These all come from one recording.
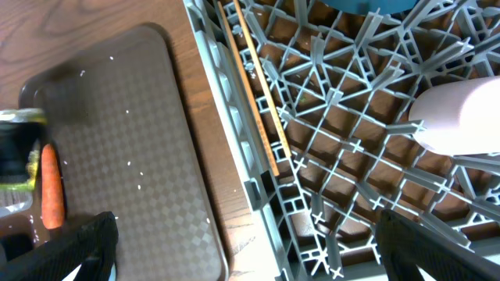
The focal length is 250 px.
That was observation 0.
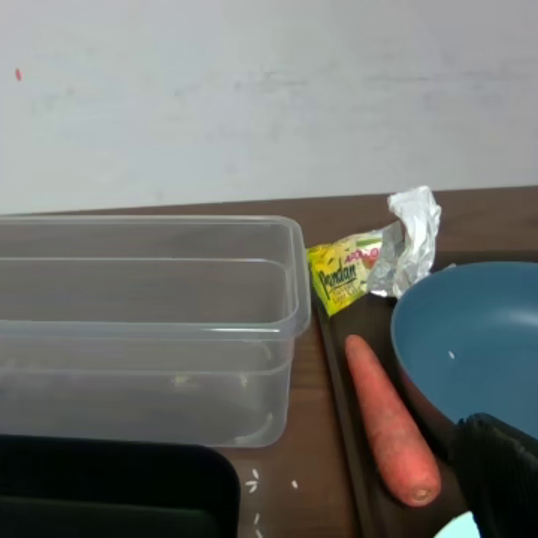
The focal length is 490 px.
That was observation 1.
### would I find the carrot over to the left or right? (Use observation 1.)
right

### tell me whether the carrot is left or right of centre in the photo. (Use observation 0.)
left

